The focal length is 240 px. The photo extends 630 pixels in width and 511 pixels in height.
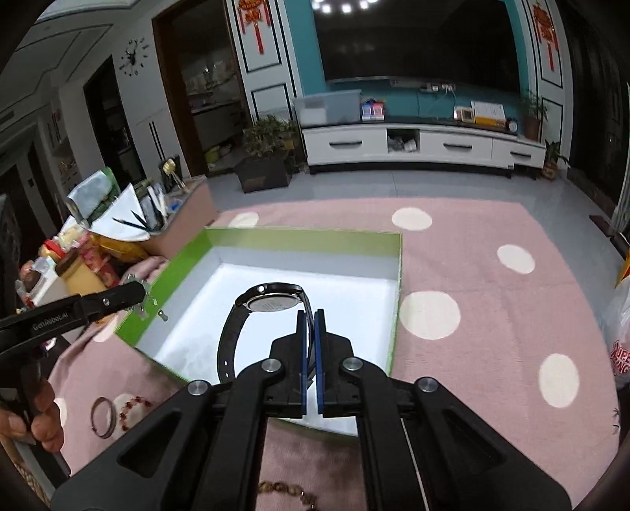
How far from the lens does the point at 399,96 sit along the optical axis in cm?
151.3

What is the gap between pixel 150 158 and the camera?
231.4cm

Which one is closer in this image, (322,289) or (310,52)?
(322,289)

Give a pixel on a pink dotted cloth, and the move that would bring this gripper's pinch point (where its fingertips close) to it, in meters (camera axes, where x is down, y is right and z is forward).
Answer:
(473, 275), offset (-0.009, 0.213, 0.140)

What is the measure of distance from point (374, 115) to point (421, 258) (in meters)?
1.582

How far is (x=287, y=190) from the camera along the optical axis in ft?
5.577

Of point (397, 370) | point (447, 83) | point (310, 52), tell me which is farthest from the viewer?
point (310, 52)

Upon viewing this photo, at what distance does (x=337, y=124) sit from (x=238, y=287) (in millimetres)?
1549

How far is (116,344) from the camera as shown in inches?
10.46

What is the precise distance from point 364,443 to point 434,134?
1810 millimetres

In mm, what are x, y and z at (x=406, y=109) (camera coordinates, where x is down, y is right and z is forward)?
(-1167, 753, 1572)

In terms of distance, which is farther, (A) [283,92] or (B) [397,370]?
(A) [283,92]

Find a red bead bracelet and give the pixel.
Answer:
(132, 409)

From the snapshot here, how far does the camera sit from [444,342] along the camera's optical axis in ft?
0.693

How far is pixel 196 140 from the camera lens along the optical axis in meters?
2.328

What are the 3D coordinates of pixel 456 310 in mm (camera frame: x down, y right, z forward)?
(63, 166, 237)

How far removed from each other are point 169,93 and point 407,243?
2724 millimetres

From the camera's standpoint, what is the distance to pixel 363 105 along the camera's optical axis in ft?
4.824

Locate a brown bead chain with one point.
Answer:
[288,491]

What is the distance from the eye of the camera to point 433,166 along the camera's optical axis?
1564 millimetres

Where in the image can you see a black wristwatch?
(268, 303)

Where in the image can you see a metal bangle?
(103, 417)
